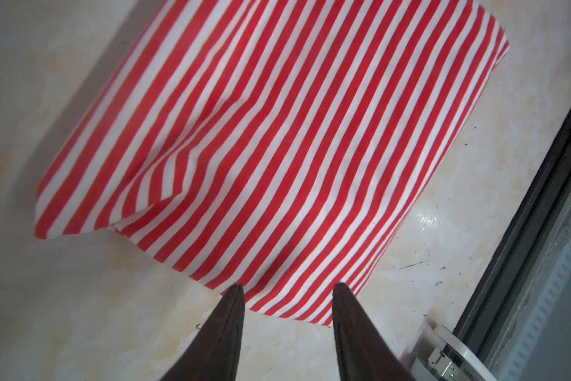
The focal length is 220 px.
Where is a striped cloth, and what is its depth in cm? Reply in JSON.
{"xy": [256, 147], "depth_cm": 12.8}
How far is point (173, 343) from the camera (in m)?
0.148
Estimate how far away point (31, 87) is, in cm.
11.5
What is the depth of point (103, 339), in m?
0.135
